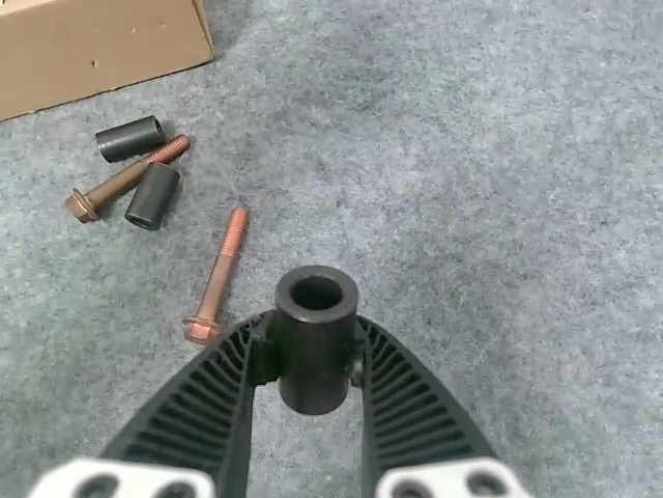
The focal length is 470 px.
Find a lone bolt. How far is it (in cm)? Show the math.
Pixel: (215, 275)
Endpoints: (195, 341), (248, 216)
Apparent size = sqrt((248 - 195)**2 + (341 - 216)**2) = 136 px
True size ~ 7.3 cm
Distance from the camera = focal length * true size / apparent size = 470 * 7.3 / 136 = 25.2 cm
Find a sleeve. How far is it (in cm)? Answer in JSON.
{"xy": [314, 379], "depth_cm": 11.7}
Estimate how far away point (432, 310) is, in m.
0.243
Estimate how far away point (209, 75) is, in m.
0.302
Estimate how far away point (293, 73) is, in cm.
30.0
